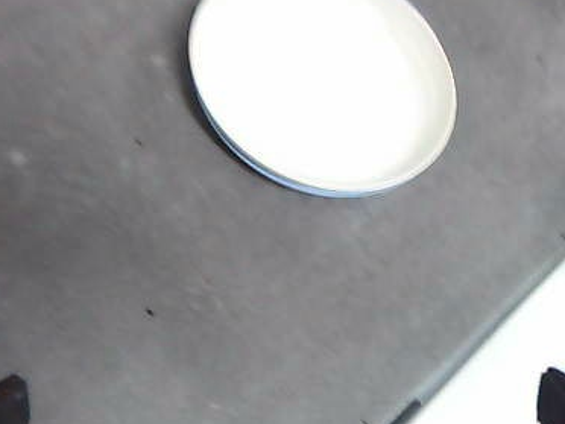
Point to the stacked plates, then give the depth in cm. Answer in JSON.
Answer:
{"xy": [321, 73], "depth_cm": 53.0}

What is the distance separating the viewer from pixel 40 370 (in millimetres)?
419

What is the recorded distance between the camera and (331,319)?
46.8 centimetres

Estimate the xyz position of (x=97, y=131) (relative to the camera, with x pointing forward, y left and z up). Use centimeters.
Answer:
(48.5, 12.9, 5.6)

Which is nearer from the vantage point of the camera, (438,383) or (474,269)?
(438,383)

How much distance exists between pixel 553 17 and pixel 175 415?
18.44 inches

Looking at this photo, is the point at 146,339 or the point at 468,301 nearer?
the point at 146,339

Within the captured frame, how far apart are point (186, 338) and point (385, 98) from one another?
0.780ft

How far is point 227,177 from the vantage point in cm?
49.2

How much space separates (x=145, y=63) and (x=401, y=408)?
0.31 m

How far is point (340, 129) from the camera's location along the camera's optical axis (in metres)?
0.51

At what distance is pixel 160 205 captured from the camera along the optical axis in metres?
0.47

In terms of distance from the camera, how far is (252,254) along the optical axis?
47.4 cm

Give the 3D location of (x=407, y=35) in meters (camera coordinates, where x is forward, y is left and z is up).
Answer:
(0.550, -0.099, 0.140)

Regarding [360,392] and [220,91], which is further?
[220,91]

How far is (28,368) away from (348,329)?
206 mm

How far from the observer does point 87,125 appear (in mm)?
485

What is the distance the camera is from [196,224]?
473mm
